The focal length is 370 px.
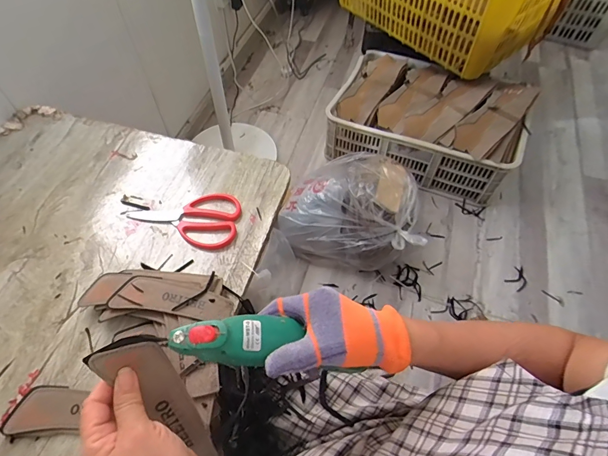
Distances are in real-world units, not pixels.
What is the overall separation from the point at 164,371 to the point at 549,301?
115.8 cm

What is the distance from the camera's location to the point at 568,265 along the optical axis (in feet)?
3.893

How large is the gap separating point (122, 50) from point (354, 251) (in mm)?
874

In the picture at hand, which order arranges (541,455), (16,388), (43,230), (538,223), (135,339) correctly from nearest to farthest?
(541,455) → (135,339) → (16,388) → (43,230) → (538,223)

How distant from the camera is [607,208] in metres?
1.301

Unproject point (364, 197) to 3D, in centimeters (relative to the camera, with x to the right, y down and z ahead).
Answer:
(15.1, -7.8, 96.3)

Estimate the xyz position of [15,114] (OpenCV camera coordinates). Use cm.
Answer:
(-60.7, -24.0, 74.3)

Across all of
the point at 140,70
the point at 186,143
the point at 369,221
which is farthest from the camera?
the point at 140,70

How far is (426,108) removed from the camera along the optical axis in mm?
1235

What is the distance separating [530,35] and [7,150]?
55.67 inches

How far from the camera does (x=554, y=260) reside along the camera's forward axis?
1.183m

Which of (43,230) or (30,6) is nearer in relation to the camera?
(43,230)

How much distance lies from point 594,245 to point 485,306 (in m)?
0.435

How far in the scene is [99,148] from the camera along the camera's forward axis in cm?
69.5

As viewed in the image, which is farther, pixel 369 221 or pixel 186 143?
pixel 369 221

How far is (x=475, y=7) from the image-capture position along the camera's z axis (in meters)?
1.078

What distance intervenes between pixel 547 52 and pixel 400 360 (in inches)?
70.35

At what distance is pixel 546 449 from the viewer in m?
0.245

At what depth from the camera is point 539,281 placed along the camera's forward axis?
1146mm

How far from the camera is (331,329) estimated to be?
32.8 centimetres

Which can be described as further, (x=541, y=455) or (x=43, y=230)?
(x=43, y=230)

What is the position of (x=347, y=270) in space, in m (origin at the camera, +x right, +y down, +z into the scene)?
(0.128, 0.128, 1.138)

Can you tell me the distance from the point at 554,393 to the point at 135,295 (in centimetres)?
46.1
